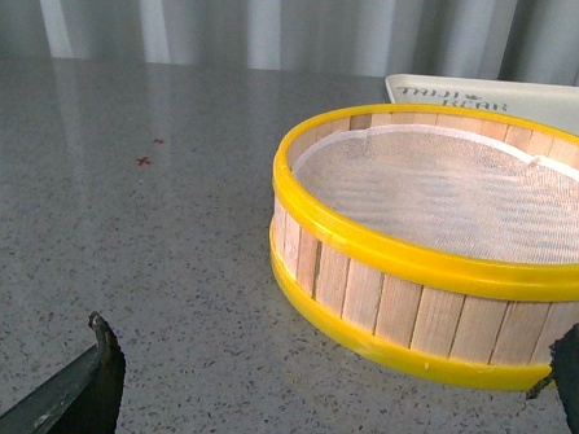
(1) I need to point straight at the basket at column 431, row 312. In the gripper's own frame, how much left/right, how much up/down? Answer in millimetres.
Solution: 53 millimeters to the right and 67 millimeters down
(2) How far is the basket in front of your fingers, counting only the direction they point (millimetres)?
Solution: 102 millimeters
